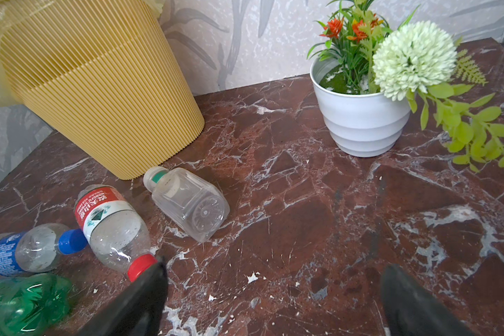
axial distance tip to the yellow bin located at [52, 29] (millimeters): 246
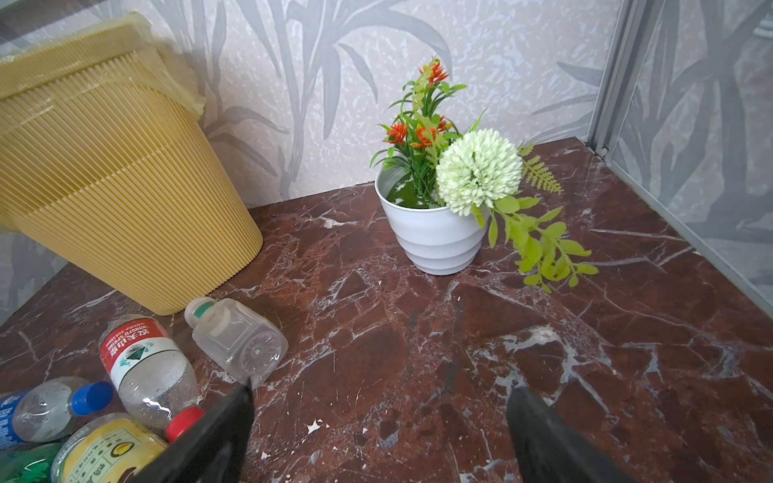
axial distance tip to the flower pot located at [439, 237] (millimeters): 188
